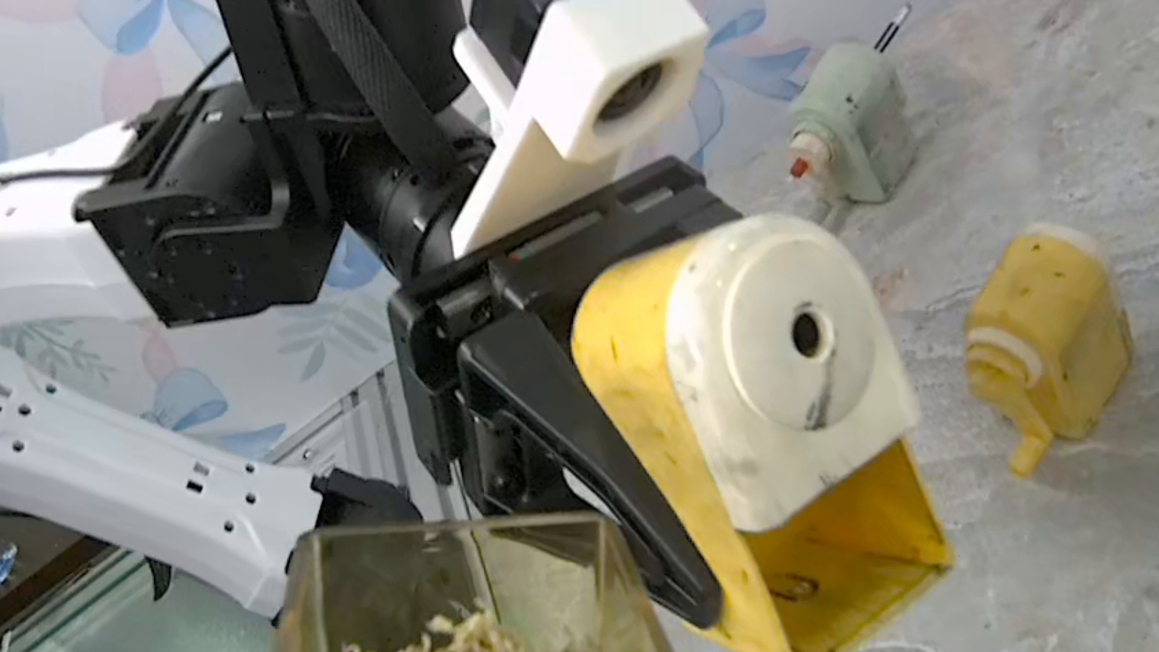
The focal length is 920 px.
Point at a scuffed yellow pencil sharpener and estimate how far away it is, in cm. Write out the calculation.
Location: (1044, 318)
Edges: (1004, 256), (1091, 431)
Size in pixels = sqrt((1091 - 1004)**2 + (431 - 256)**2) = 195 px
Real size ~ 9.5 cm
Distance = focal length * real size / size in pixels = 920 * 9.5 / 195 = 44.8 cm
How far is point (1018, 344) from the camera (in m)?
0.43
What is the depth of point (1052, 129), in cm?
59.6
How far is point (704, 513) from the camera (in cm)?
19.3
